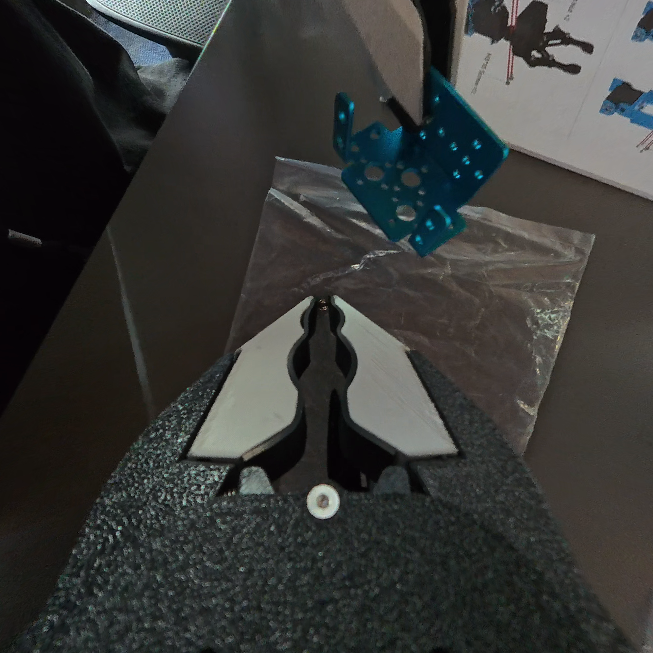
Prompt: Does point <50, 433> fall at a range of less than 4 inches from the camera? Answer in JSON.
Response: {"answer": false}

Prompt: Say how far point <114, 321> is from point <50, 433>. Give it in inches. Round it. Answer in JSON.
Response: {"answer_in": 3}

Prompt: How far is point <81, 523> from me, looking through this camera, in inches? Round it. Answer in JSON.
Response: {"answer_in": 6}

